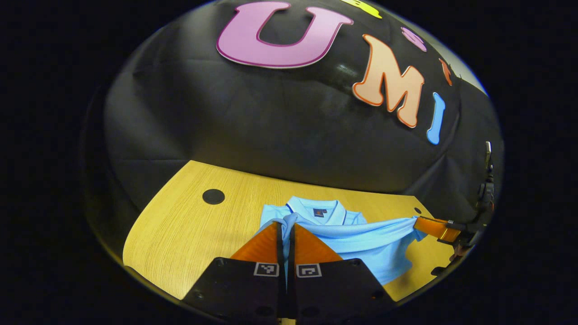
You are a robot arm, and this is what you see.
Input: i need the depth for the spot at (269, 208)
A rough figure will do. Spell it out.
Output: two hundred ninety-two millimetres
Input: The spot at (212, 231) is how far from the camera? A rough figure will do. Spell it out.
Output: two hundred three millimetres
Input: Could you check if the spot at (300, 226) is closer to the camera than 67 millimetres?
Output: no
